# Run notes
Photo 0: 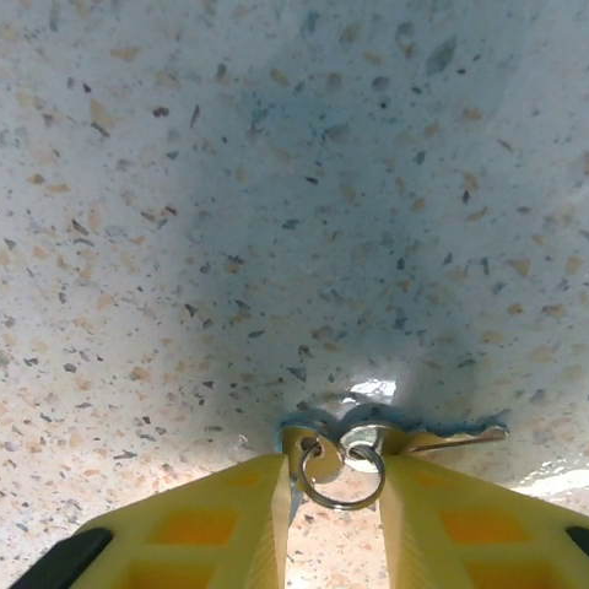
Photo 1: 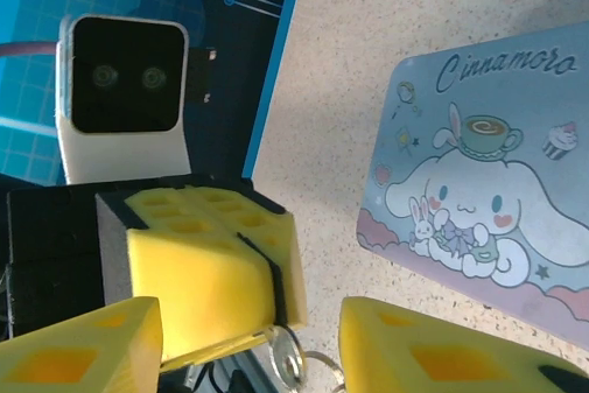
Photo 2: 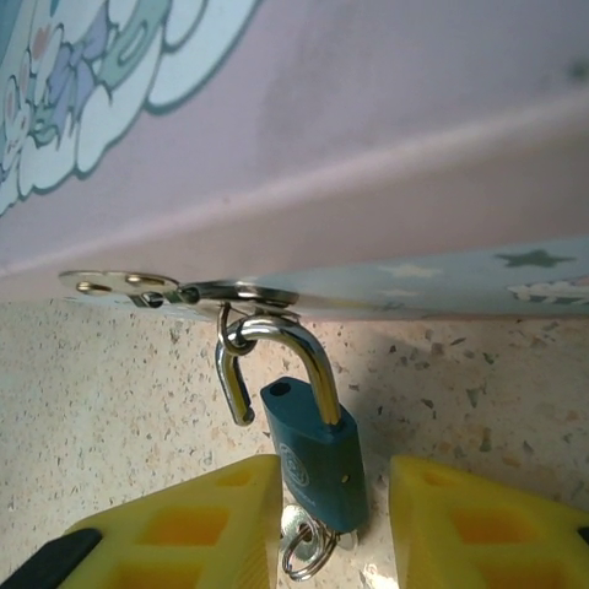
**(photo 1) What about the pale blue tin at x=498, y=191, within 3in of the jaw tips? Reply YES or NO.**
NO

